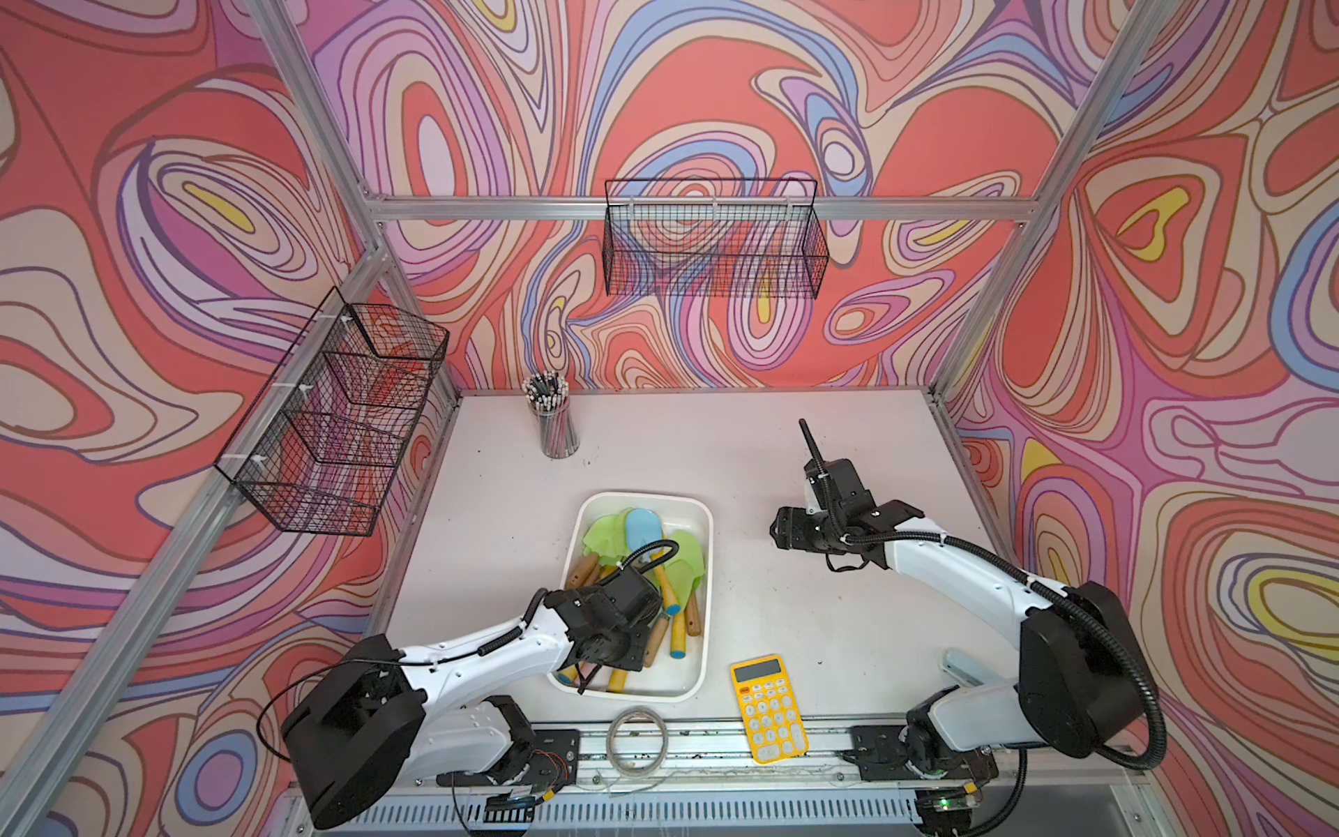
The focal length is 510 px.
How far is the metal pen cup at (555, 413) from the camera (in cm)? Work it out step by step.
Edge pixels: (540, 370), (570, 456)
True size ≈ 19.5 cm
Size in the image = √((570 - 540)² + (456 - 370)²) = 91 px
Depth = focal length × true size / size in the image = 510 × 19.5 / 91 = 109.3 cm
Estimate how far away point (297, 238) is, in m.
0.763
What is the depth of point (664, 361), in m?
1.211
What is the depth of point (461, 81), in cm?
77.9
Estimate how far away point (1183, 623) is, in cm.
66.8
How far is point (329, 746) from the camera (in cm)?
42.6
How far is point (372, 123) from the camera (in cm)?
81.3
